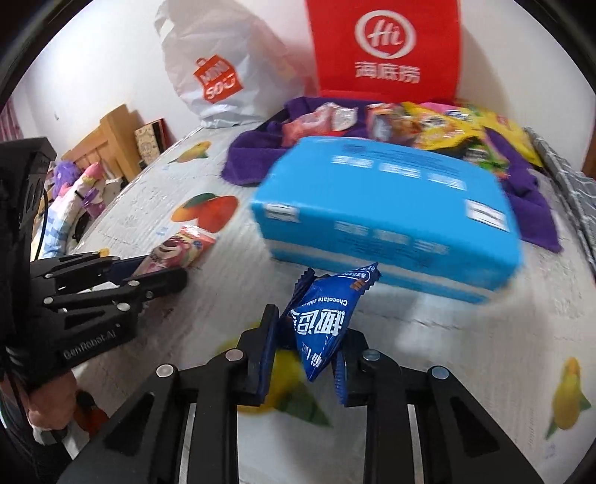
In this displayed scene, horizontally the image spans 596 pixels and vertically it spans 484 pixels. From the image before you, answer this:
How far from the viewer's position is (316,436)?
0.284ft

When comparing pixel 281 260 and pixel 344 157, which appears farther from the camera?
pixel 281 260

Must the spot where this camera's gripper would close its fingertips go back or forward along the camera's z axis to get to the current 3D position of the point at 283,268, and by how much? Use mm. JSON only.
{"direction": "forward", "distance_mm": 27}

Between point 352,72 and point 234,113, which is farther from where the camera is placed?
point 234,113

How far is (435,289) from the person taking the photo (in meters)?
0.122

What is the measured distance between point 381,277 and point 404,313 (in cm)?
2.6

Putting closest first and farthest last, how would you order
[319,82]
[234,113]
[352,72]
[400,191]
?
1. [400,191]
2. [352,72]
3. [319,82]
4. [234,113]

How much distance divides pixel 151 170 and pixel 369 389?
420mm

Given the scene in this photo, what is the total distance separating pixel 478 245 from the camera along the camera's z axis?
84 mm

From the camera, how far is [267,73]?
0.919 feet

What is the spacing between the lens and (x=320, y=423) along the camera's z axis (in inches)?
3.59

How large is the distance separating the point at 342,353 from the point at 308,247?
67mm

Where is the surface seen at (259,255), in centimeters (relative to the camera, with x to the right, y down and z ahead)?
(-3.2, 0.1, 16.7)

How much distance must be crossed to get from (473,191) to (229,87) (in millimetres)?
386

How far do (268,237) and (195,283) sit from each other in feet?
0.229

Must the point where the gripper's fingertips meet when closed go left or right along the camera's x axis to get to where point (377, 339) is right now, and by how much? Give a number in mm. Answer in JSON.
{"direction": "right", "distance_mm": 41}

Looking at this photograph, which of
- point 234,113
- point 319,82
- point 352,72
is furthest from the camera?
point 234,113

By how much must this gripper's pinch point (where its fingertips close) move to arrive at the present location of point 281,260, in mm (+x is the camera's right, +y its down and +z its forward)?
(-16, -31, 31)

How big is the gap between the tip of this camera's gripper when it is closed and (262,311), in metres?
0.028

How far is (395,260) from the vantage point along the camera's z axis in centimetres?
11.4

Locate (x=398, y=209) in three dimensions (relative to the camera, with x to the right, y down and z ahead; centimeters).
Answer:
(4.5, -2.1, 10.0)

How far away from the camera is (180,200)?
0.234 meters

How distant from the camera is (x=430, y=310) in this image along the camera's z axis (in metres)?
0.123

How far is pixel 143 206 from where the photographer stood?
0.243m

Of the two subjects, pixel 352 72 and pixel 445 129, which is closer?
pixel 445 129

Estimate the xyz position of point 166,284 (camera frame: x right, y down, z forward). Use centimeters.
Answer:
(-9.2, 2.1, 13.5)

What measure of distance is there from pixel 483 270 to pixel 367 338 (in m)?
0.074
